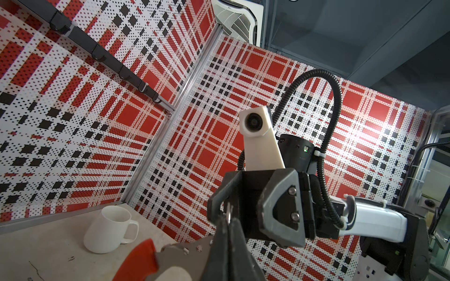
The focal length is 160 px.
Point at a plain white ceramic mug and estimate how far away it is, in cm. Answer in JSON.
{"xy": [105, 233], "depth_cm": 42.5}
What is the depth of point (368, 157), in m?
0.655
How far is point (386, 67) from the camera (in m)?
2.089
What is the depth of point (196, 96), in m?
0.811
